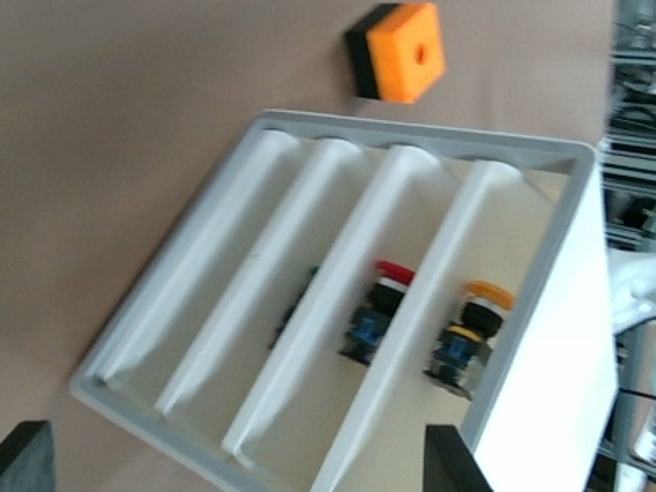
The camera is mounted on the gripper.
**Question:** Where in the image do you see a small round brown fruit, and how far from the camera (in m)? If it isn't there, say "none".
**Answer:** none

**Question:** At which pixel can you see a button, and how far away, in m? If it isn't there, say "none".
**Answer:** 471,335, 0.440 m

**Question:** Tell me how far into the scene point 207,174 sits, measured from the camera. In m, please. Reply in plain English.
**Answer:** That's 0.529 m.

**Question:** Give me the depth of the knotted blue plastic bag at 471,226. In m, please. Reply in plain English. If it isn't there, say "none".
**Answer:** none

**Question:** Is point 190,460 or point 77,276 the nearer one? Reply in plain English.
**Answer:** Going with point 190,460.

